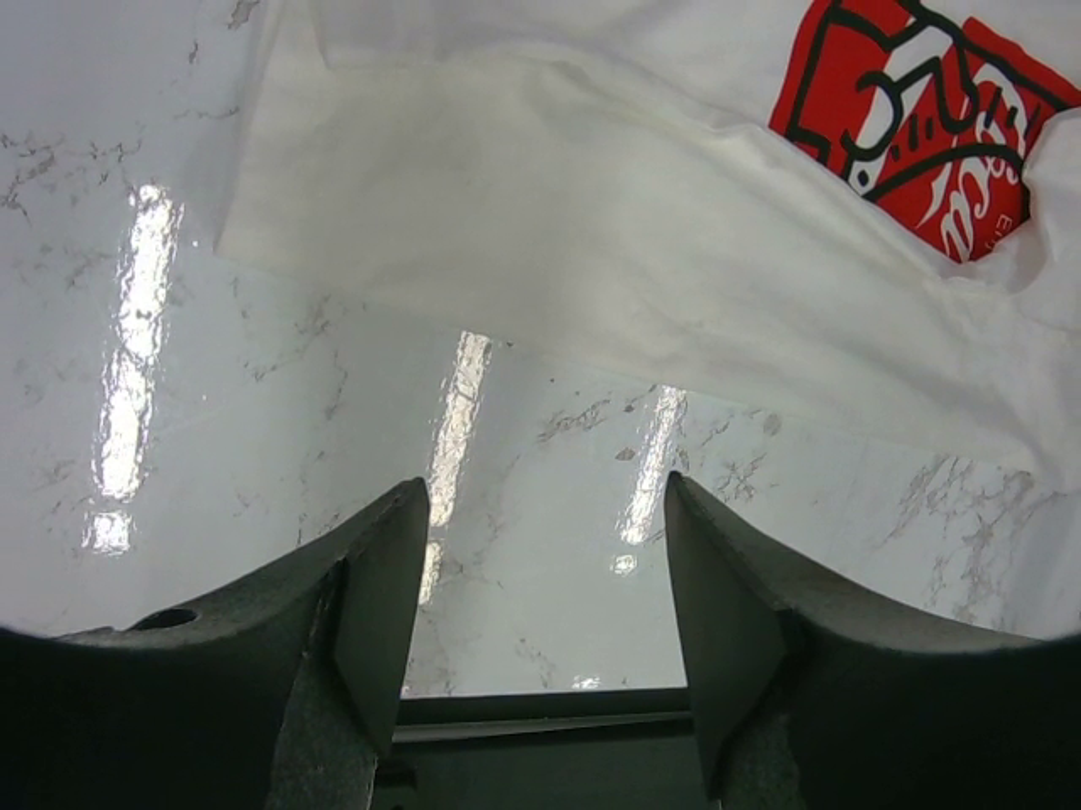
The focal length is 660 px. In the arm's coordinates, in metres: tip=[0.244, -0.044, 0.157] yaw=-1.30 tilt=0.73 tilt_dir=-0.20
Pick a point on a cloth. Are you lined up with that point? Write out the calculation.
Cloth: at (549, 176)
Spot straight below the gripper: (412, 374)
Offset right in the image ≈ 0.062 m
Offset up in the image ≈ 0.082 m
Image right, in the arm's axes = (cos(yaw), sin(yaw)) = (cos(-1.30), sin(-1.30)) = (0.267, -0.964)
Image up, in the arm's axes = (-sin(yaw), cos(yaw)) = (0.964, 0.267)
Move = offset right × image right + offset up × image up = 0.062 × (0.267, -0.964) + 0.082 × (0.964, 0.267) = (0.096, -0.038) m
Goal = tip + move = (0.244, -0.044) + (0.096, -0.038) = (0.340, -0.082) m
Length of the move = √(0.096² + (-0.038)²) = 0.103 m
Lined up (within 0.02 m)? 0.103 ≥ 0.02, so no
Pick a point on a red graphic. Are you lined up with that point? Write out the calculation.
Red graphic: at (921, 108)
Spot straight below the gripper: (412, 374)
Offset right in the image ≈ 0.277 m
Offset up in the image ≈ 0.126 m
Image right, in the arm's axes = (cos(yaw), sin(yaw)) = (cos(-1.30), sin(-1.30)) = (0.267, -0.964)
Image up, in the arm's axes = (-sin(yaw), cos(yaw)) = (0.964, 0.267)
Move = offset right × image right + offset up × image up = 0.277 × (0.267, -0.964) + 0.126 × (0.964, 0.267) = (0.195, -0.233) m
Goal = tip + move = (0.244, -0.044) + (0.195, -0.233) = (0.439, -0.277) m
Length of the move = √(0.195² + (-0.233)²) = 0.304 m
Lined up (within 0.02 m)? 0.304 ≥ 0.02, so no
